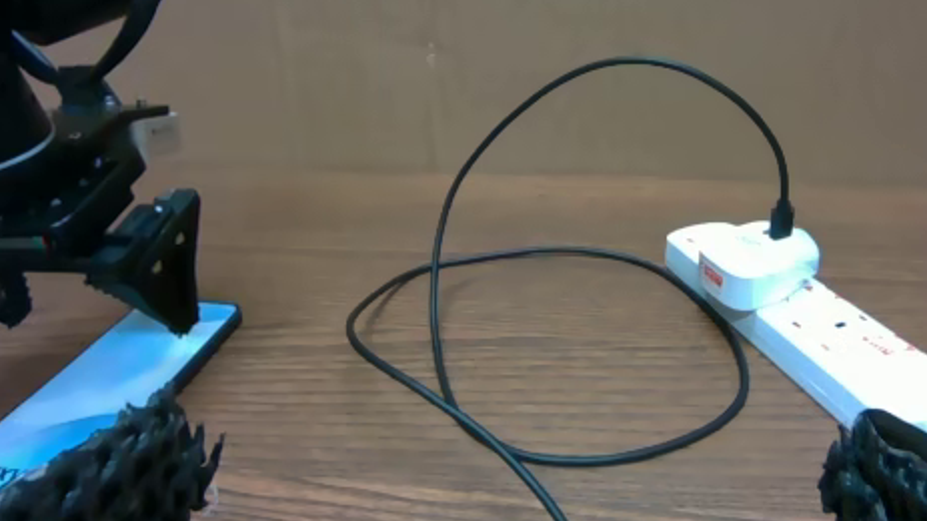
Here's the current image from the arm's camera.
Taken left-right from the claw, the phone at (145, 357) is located 23.3 cm to the left.
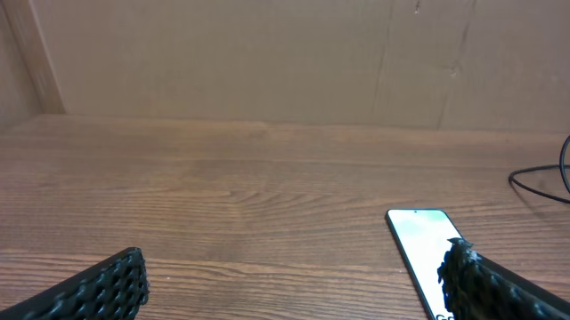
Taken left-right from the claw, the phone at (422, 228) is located 16.1 cm to the right.
